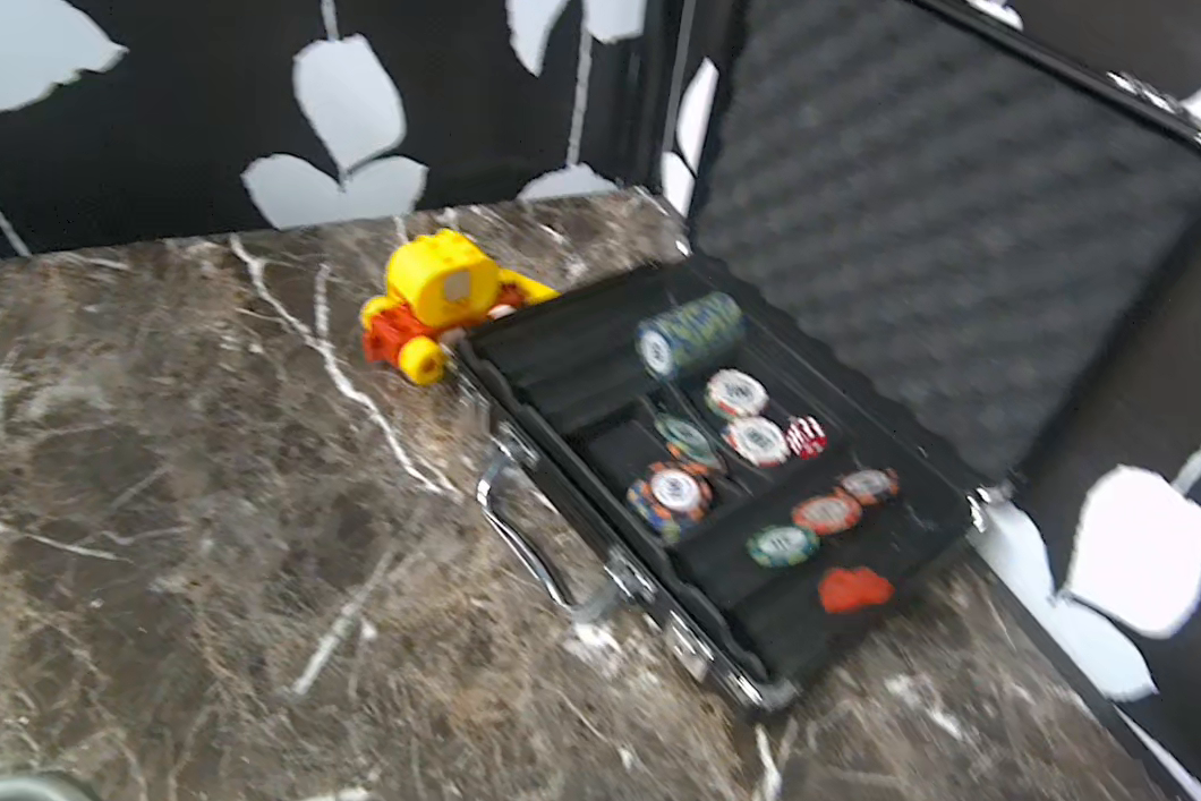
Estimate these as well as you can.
longest dimension the lid near x=947, y=197
a. 710 mm
b. 451 mm
c. 287 mm
d. 182 mm
c
what depth is the lid near x=947, y=197 at
a. 205 mm
b. 426 mm
b
depth of the handle near x=18, y=792
a. 157 mm
b. 229 mm
c. 335 mm
d. 107 mm
a
